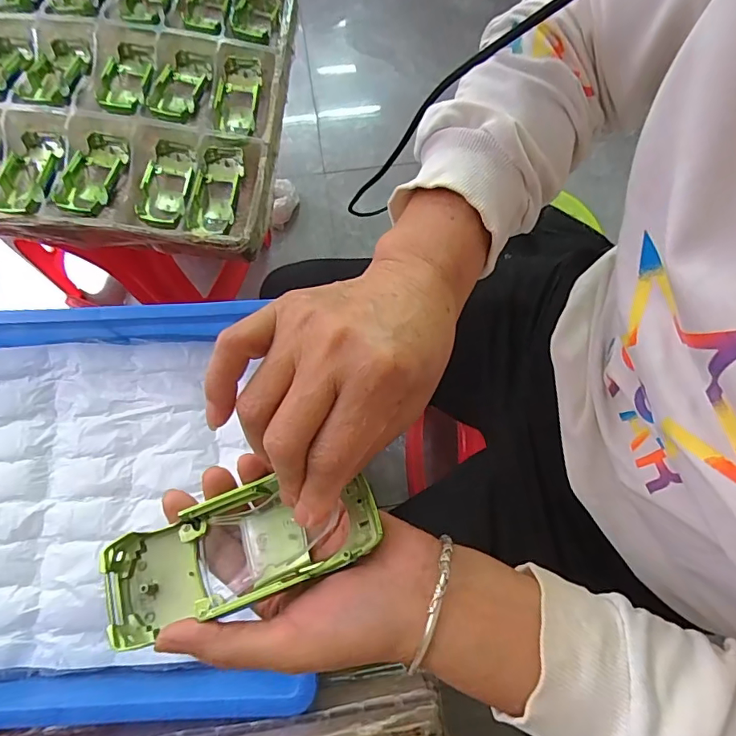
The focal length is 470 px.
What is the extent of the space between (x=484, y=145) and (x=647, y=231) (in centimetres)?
9.6

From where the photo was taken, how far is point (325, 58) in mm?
1321

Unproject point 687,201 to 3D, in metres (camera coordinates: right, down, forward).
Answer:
(0.138, -0.072, 0.203)

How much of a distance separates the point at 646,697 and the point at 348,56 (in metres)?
1.529

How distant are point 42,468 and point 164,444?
12.7 centimetres

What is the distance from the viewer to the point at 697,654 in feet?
0.775

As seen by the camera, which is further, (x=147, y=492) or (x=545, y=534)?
(x=147, y=492)

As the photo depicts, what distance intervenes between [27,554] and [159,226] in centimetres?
38.5

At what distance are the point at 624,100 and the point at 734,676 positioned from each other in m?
0.306

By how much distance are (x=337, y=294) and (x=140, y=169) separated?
590 mm

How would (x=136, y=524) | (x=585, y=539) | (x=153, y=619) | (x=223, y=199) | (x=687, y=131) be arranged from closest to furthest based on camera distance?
(x=687, y=131), (x=153, y=619), (x=585, y=539), (x=136, y=524), (x=223, y=199)

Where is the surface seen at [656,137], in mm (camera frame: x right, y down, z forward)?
(140, -112, 229)

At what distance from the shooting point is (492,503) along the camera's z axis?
45.5 centimetres

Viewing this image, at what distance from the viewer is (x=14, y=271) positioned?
1.228 meters

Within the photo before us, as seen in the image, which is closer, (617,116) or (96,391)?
(617,116)

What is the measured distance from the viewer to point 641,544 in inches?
12.71

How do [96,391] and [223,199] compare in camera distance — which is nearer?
[96,391]

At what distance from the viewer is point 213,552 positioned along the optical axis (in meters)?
0.253

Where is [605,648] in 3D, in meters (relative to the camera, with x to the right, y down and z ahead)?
(0.112, 0.132, 0.222)

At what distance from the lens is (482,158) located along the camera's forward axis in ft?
0.842

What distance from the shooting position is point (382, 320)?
0.660 ft

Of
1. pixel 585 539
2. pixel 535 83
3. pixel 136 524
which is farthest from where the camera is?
pixel 136 524

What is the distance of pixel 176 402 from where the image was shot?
0.497m
